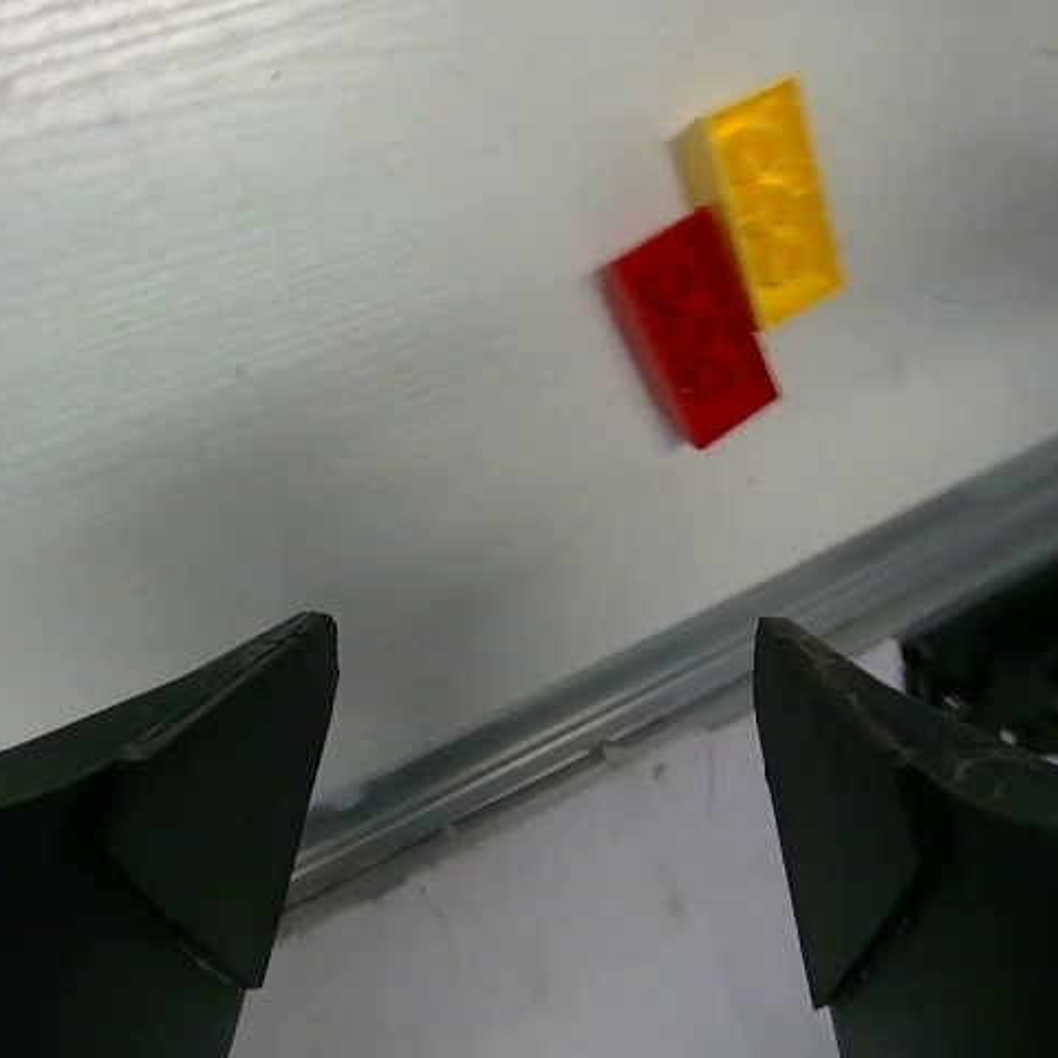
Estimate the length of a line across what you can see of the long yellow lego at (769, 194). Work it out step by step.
Actual size ≈ 6.4 cm
Endpoints: (729, 104), (817, 303)
Size in pixels = √((817 − 729)² + (303 − 104)²) = 218 px
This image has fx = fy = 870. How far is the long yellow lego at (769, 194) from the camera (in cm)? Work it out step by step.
Depth = focal length × actual size ÷ size in pixels = 870 × 6.4 ÷ 218 = 25.5 cm
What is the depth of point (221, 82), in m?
0.205
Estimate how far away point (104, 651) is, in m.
0.239
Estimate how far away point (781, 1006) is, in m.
0.414
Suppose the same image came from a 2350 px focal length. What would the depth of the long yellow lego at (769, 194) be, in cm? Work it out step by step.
Depth = focal length × actual size ÷ size in pixels = 2350 × 6.4 ÷ 218 = 69.0 cm
